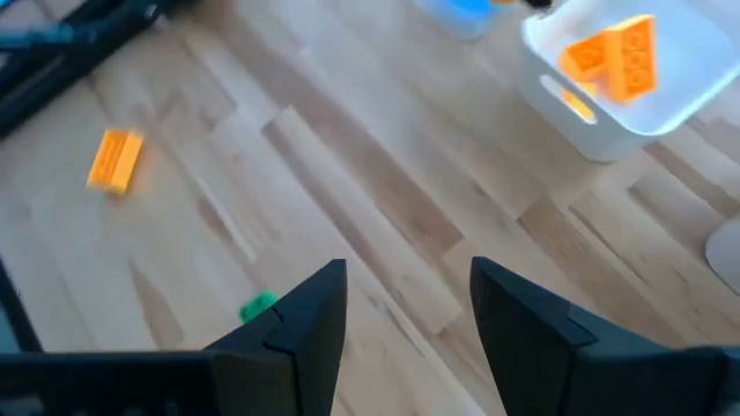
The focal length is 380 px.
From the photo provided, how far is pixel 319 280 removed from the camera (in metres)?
0.090

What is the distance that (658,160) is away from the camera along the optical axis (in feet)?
1.125

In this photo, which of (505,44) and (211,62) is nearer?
(505,44)

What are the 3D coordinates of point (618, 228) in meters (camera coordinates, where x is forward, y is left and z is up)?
(0.335, -0.216, -0.018)

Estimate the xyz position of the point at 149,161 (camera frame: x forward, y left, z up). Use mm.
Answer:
(425, 259, 54)

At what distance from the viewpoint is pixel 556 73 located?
0.294 metres

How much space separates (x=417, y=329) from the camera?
1.113ft

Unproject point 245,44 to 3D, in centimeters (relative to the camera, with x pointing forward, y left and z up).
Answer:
(44.4, 15.7, 19.5)

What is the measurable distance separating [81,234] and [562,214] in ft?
1.660

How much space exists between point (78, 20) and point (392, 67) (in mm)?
417

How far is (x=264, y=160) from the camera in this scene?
403mm

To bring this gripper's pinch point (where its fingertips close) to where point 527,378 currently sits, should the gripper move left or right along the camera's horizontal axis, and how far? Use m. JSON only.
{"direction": "right", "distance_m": 0.019}

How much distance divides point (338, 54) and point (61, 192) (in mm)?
358

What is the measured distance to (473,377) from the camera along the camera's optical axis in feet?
1.061

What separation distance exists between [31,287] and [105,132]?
18.9 cm

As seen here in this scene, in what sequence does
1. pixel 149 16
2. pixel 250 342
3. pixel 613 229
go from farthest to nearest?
pixel 149 16 → pixel 613 229 → pixel 250 342

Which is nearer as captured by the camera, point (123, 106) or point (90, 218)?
point (90, 218)

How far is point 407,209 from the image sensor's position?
36.7cm

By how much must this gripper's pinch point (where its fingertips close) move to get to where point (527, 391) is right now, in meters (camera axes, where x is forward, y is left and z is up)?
(-0.036, -0.019, -0.017)

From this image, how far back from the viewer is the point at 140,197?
41.5 centimetres

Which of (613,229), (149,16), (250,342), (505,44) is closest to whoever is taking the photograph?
(250,342)

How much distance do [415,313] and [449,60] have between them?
0.262 metres

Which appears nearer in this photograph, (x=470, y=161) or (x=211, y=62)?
(x=470, y=161)

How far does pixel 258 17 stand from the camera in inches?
17.74

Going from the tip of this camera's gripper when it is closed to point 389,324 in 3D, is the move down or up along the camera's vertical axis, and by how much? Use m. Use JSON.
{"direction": "down", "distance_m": 0.087}

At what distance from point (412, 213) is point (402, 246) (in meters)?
0.034

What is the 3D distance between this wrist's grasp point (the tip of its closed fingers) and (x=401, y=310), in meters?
0.248
